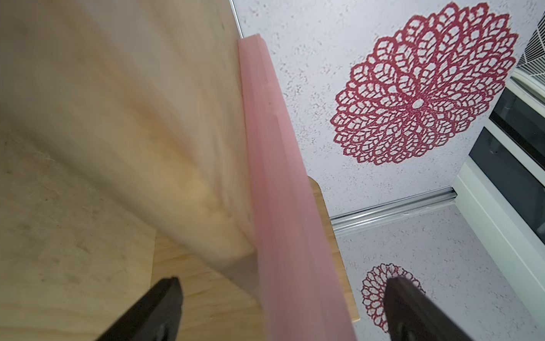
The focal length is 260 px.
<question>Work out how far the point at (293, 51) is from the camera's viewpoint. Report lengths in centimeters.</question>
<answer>Estimated at 39.3 cm.</answer>
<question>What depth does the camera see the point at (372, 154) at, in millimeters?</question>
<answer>604 mm.</answer>
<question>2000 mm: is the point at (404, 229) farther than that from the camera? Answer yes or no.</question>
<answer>no</answer>
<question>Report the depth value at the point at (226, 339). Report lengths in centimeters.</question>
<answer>About 32.1 cm from the camera.</answer>
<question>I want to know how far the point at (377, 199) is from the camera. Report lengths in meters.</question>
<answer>Roughly 0.784 m.</answer>
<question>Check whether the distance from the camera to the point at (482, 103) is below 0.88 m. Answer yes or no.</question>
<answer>yes</answer>
